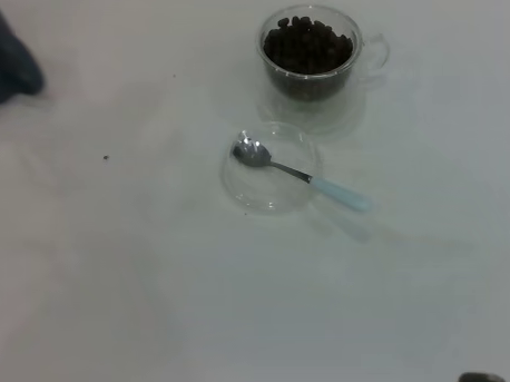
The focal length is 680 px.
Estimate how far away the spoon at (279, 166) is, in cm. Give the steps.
Real span: about 12.5 cm
Edges: (235, 142), (359, 211)
Span in the image = sqrt((359 - 235)^2 + (211 - 142)^2) = 142 px
Depth = focal length * real span / span in the image = 680 * 12.5 / 142 = 59.9 cm
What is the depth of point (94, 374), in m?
0.477
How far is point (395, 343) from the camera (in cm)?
49.6
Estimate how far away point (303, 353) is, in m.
0.490
